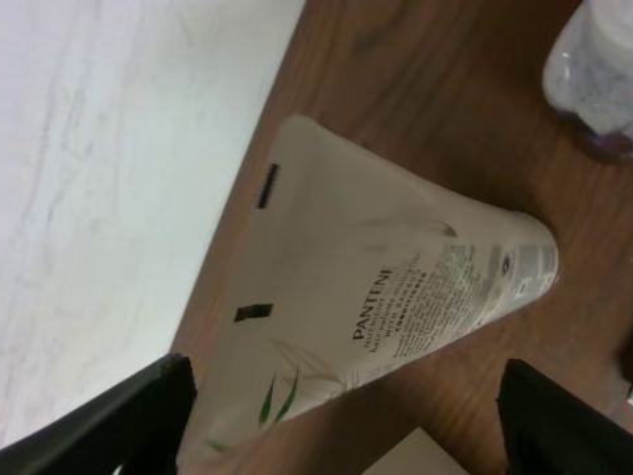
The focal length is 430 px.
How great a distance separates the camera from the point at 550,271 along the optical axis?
0.706 ft

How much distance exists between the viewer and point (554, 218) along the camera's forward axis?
0.749 feet

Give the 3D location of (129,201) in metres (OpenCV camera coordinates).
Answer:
(-0.146, -0.029, 0.344)

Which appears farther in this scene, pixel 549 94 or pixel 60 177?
pixel 60 177

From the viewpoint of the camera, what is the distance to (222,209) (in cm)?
41.2

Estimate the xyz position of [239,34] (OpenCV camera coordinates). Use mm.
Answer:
(-58, -154, 328)

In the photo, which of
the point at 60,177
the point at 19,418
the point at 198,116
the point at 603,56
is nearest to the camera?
the point at 603,56

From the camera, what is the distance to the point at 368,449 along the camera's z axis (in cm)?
30.8

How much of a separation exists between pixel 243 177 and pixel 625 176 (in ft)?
0.960

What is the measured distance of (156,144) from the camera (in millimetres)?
333

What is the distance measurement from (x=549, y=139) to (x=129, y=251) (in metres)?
0.326

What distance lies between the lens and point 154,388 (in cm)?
8.0

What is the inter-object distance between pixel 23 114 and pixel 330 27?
0.216m

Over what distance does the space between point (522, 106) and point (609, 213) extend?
0.250 feet

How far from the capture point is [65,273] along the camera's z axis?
1.120 feet

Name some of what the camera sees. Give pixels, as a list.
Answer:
- white Pantene tube [385,297]

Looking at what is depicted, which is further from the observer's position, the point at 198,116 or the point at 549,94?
the point at 198,116

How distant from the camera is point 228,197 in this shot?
407 mm
